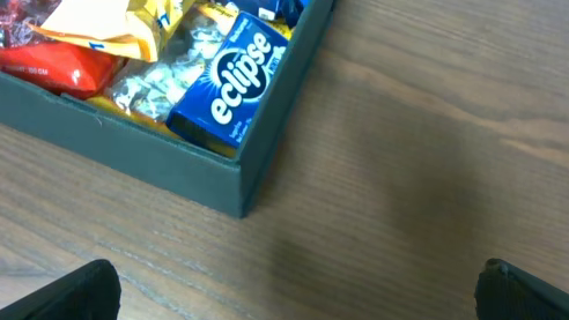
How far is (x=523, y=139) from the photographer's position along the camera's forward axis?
0.845ft

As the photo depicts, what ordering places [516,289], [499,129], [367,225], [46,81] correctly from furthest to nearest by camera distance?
[499,129]
[367,225]
[46,81]
[516,289]

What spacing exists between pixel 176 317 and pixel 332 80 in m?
0.18

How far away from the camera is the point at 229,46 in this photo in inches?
7.37

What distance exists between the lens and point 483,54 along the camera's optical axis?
286 millimetres

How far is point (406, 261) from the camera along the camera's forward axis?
0.704 ft

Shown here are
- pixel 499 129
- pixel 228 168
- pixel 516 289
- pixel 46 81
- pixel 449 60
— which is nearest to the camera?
pixel 516 289

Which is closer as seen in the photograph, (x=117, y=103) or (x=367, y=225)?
(x=117, y=103)

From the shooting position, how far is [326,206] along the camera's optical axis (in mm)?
224

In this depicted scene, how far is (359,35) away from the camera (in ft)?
0.92

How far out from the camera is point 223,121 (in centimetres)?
17.1

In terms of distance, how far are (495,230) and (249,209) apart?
0.496 feet

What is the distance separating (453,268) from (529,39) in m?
0.21

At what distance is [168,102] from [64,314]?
0.14 metres

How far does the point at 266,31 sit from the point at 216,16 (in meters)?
0.04

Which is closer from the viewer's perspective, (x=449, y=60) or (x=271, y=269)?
(x=271, y=269)

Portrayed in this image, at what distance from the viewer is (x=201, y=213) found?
0.21m

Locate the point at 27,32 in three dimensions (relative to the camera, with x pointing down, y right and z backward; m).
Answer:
(-0.066, -0.134, -0.195)

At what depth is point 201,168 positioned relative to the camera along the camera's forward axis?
156mm

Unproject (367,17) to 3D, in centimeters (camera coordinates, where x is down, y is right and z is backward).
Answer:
(-11.1, 6.5, -28.9)

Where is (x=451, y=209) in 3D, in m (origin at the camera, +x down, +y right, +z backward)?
(0.031, 0.104, -0.230)

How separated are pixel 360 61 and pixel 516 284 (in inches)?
8.48
